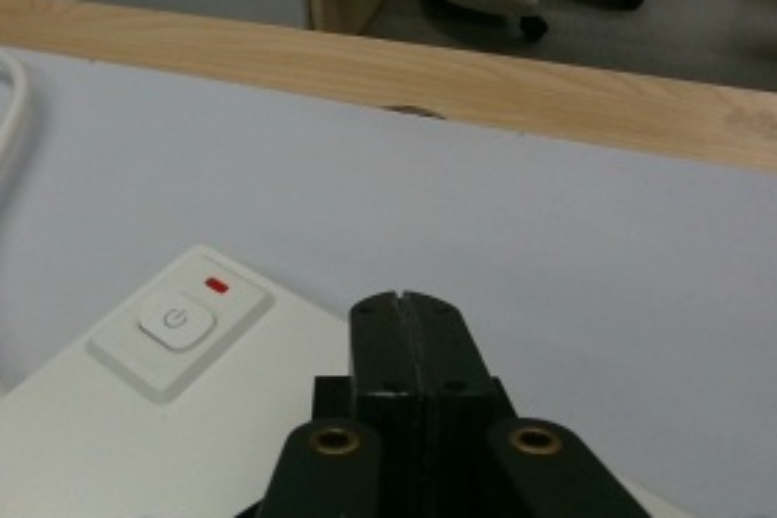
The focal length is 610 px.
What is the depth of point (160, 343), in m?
0.140
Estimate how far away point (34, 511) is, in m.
0.117
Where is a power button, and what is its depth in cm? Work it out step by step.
Location: (176, 321)
Opposite edges: (160, 342), (189, 298)
Size in the image = sqrt((189 - 160)^2 + (342 - 298)^2) = 53 px
Physical size: about 1.3 cm
Depth = focal length * physical size / size in the image = 610 * 1.3 / 53 = 15.0 cm
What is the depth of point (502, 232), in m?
0.197
